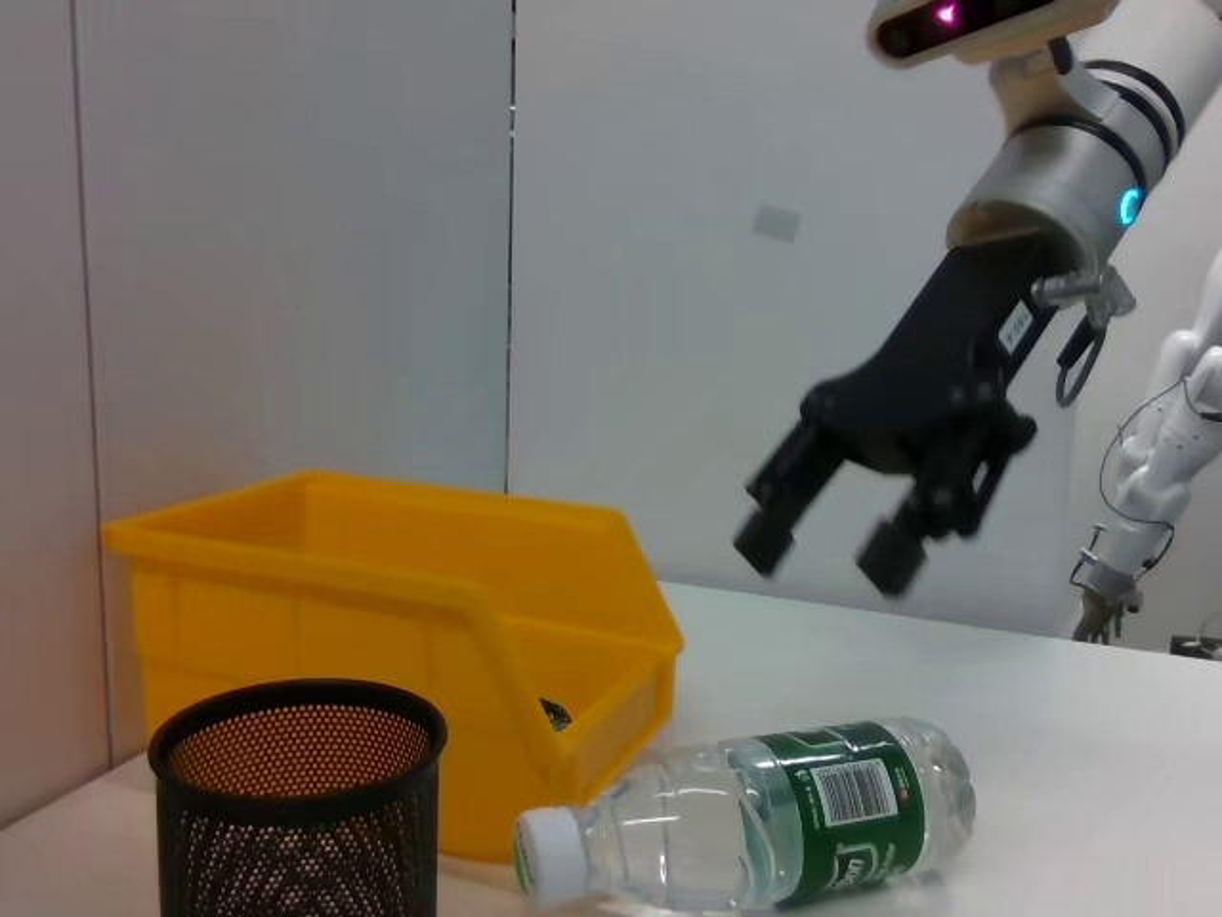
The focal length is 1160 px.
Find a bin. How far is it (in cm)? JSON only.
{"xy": [312, 600], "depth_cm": 45.9}
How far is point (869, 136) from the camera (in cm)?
77.3
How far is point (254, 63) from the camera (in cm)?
58.2
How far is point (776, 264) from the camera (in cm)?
80.6
